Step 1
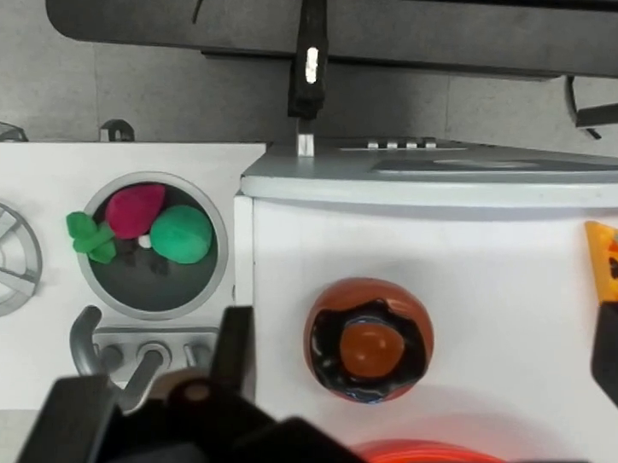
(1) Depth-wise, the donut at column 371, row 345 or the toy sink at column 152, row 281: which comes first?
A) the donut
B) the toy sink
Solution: A)
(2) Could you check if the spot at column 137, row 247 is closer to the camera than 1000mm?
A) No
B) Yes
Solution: B)
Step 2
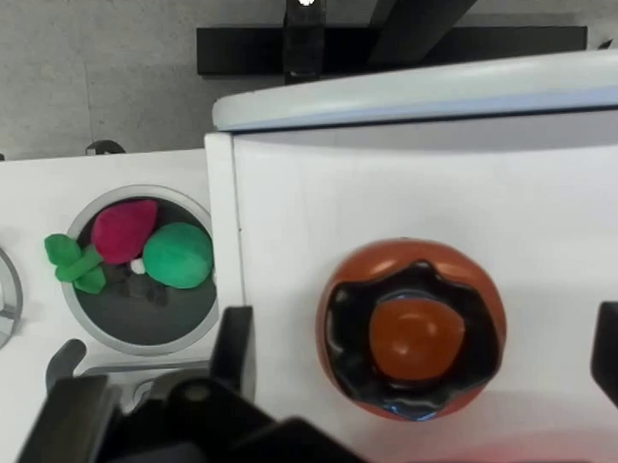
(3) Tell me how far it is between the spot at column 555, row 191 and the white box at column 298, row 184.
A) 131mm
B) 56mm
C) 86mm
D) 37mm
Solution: C)
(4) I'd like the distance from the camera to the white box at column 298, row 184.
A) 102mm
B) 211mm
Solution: B)
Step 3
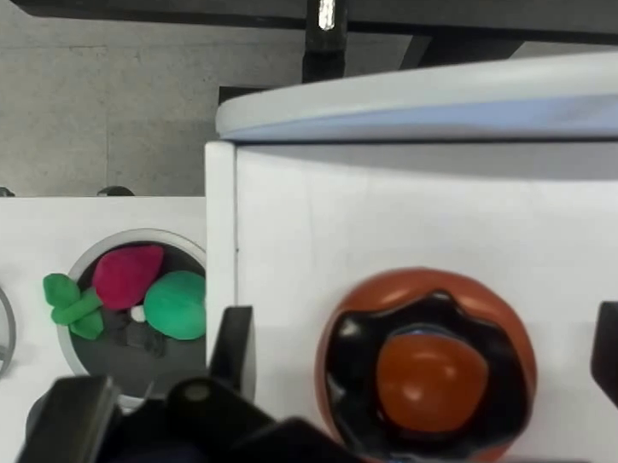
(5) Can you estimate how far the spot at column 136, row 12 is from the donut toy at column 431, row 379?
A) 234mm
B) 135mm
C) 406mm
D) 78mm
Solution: A)
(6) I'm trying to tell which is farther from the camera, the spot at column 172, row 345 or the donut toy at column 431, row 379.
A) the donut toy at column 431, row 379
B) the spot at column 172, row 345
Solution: B)
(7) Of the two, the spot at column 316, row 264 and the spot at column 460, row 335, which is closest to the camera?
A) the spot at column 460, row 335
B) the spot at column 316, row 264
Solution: A)
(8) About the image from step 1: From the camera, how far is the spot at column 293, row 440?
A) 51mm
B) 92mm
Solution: B)
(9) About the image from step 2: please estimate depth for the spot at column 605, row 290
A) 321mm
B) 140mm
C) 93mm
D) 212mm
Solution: D)
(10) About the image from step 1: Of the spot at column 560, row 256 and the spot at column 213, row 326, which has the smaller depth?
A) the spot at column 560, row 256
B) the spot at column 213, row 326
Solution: A)
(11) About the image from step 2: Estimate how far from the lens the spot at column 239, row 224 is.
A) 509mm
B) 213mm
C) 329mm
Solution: B)
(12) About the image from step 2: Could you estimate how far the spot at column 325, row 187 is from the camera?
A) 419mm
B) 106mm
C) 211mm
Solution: C)
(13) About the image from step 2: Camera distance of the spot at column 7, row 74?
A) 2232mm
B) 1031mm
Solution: B)
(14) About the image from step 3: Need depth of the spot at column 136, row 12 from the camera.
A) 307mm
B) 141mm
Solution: A)
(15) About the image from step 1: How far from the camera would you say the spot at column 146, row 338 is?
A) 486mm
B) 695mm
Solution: B)
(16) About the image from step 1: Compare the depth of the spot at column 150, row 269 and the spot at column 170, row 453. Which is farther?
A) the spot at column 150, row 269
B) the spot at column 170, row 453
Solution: A)
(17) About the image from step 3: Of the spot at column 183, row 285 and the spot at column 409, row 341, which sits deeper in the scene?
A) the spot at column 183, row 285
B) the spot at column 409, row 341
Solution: A)
